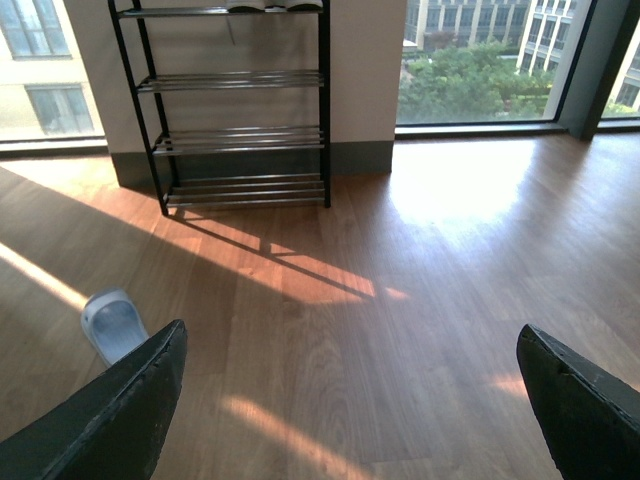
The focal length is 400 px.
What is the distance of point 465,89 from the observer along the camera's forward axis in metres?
1.587

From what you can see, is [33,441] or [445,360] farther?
[445,360]

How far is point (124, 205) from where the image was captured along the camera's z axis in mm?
1226

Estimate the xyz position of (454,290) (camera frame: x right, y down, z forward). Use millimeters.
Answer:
(296, 101, 877)

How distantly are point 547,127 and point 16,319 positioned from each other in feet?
6.260

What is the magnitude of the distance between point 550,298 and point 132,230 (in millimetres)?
1056

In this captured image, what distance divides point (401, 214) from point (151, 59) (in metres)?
0.828

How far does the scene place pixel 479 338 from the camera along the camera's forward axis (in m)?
0.759

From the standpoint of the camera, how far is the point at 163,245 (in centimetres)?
103.4

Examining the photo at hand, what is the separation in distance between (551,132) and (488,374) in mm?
1428

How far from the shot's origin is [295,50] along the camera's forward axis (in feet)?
3.616

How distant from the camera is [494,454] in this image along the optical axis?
1.896 ft

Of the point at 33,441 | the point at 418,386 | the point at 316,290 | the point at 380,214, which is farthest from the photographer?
the point at 380,214

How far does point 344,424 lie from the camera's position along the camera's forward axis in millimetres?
620

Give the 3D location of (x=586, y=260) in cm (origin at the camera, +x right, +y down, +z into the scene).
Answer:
(65.2, 3.9, 96.7)

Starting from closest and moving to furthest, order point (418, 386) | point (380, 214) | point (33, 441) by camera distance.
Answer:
point (33, 441), point (418, 386), point (380, 214)

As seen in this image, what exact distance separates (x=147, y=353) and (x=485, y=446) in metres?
0.643

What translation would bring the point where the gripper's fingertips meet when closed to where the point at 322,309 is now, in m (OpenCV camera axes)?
(-0.003, 0.112, 0.725)

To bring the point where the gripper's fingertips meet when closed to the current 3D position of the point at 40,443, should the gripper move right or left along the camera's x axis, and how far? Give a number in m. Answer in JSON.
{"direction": "left", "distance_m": 0.050}

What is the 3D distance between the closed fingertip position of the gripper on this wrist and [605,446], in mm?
55

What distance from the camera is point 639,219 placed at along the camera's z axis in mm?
1123

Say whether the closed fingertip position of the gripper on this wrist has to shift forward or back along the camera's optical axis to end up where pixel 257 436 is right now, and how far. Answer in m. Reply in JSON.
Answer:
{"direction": "forward", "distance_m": 0.503}

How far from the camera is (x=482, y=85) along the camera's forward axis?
1579mm

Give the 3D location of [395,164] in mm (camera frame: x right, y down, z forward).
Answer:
(280, -298, 1481)

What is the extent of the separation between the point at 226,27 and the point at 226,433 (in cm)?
98.6

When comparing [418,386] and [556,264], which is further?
[556,264]
